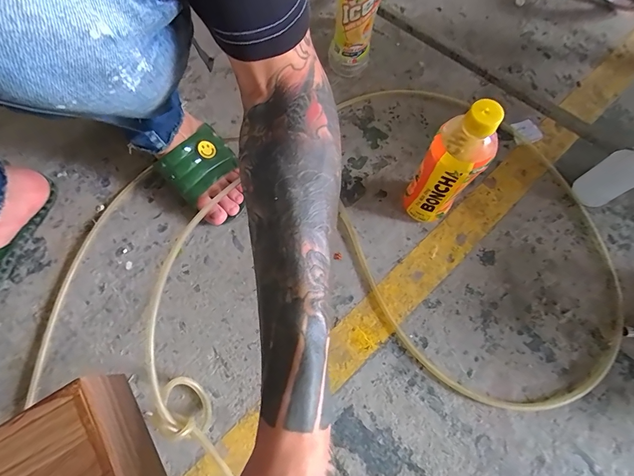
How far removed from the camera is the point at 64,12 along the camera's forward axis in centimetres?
13.8

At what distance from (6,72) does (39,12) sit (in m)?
0.03

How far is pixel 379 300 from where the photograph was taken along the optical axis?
0.46m

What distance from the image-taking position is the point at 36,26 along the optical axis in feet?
0.45

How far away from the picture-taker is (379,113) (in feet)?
1.83

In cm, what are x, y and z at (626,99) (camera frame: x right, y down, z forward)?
(48.7, -21.8, 53.8)

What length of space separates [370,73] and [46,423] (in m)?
0.61

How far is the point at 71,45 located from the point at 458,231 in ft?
1.53

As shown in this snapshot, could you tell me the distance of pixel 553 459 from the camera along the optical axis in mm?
398

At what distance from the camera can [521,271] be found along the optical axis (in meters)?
0.46

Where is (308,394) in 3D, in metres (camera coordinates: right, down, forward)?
(-0.004, 0.085, 0.185)

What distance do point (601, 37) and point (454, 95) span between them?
0.28m

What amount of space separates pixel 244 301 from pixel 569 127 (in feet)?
1.72

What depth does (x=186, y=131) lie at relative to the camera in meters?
0.47

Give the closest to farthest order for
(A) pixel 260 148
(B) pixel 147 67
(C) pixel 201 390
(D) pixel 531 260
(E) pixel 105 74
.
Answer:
(E) pixel 105 74, (B) pixel 147 67, (A) pixel 260 148, (C) pixel 201 390, (D) pixel 531 260

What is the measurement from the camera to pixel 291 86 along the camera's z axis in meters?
0.23

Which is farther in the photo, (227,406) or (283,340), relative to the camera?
(227,406)

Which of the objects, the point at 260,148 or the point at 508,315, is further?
the point at 508,315

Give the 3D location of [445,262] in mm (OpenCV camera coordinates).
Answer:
(180, 35, 477)

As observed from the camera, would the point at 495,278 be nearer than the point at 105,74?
No

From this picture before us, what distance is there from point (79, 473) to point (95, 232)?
0.39 m

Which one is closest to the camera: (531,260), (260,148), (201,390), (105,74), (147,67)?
(105,74)

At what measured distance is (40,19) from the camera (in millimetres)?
135
